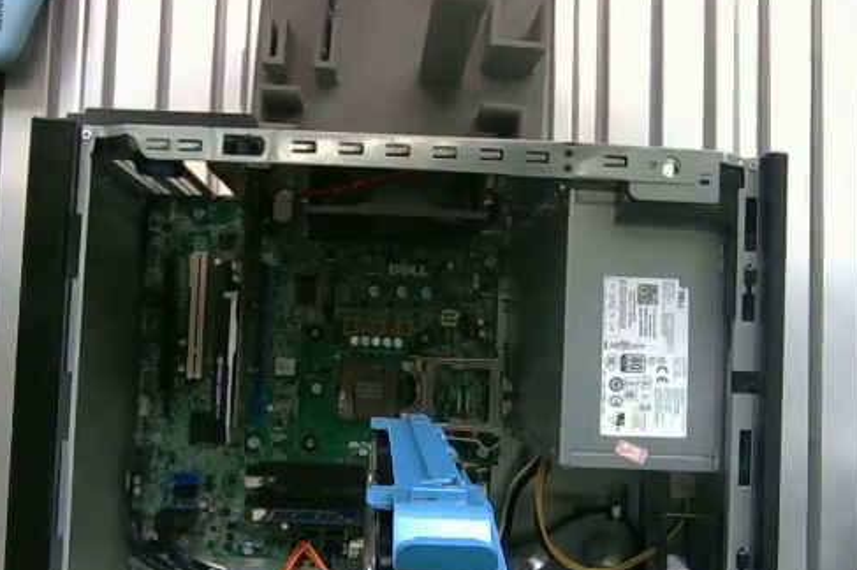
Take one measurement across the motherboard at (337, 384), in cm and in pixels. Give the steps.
Actual size ~ 25.1 cm
Edge pixels: (140, 372), (511, 395)
Size in the image = sqrt((511 - 140)**2 + (395 - 372)**2) = 372 px
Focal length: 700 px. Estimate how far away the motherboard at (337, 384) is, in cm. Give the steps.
Distance = focal length * actual size / size in the image = 700 * 25.1 / 372 = 47.2 cm
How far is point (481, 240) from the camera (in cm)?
48.2
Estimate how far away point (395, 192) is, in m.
0.339
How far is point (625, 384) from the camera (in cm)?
33.9
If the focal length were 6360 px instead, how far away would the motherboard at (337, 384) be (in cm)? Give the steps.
Distance = focal length * actual size / size in the image = 6360 * 25.1 / 372 = 429.1 cm
